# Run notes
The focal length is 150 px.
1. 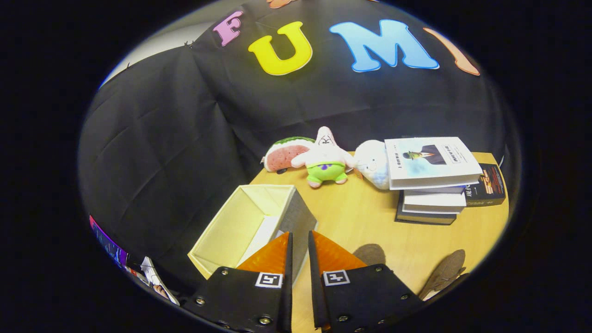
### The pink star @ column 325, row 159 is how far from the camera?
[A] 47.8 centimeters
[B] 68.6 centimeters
[A]

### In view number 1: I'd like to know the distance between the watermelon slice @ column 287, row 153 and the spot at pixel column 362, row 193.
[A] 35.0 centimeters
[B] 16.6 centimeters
[A]

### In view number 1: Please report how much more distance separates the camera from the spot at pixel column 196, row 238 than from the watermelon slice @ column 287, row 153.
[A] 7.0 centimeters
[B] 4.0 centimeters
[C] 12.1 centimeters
[C]

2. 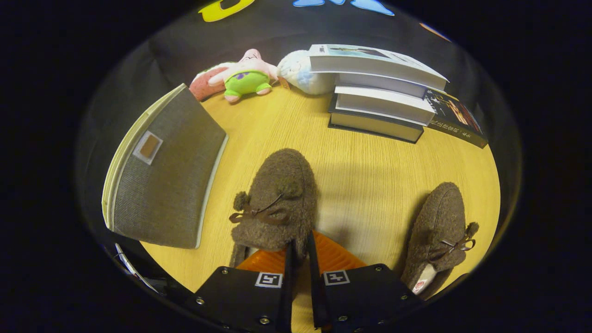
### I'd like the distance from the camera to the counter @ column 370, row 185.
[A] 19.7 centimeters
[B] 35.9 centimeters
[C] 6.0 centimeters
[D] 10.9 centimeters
[A]

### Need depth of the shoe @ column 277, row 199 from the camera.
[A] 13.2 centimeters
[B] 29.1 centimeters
[A]

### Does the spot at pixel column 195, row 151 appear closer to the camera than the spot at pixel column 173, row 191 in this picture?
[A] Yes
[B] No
[B]

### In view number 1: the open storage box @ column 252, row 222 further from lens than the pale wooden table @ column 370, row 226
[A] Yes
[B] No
[A]

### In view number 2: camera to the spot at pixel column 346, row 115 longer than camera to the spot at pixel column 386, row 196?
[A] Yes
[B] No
[A]

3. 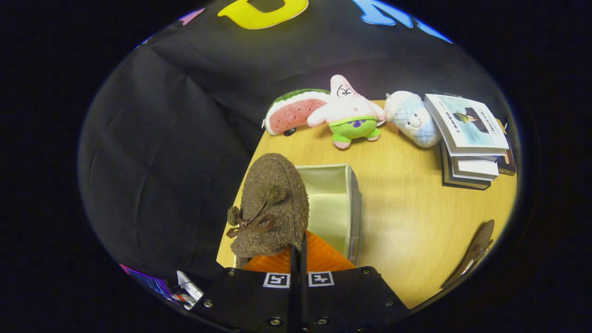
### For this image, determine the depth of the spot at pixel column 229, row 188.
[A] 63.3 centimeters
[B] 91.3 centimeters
[B]

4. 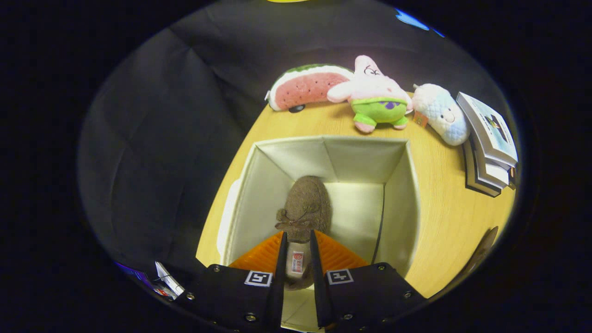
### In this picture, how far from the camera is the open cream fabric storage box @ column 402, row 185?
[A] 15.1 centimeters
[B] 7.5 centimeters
[A]

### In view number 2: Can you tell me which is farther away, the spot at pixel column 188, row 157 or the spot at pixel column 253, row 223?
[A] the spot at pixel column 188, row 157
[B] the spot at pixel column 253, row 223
[A]

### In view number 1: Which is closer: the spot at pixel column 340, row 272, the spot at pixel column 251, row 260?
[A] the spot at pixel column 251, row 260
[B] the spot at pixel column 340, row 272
[B]

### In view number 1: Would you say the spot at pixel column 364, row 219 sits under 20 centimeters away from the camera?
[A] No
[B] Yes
[A]

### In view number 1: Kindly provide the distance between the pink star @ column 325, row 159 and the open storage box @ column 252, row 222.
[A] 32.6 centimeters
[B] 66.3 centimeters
[A]

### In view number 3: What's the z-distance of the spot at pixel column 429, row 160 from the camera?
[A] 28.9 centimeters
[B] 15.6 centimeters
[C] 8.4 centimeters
[A]

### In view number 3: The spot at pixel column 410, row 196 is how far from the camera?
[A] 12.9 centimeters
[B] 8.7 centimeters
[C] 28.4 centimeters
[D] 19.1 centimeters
[C]

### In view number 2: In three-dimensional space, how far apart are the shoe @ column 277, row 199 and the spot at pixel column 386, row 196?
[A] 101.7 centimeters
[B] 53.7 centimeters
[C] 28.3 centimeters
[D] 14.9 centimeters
[D]

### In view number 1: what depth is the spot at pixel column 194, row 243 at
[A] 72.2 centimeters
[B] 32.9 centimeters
[A]

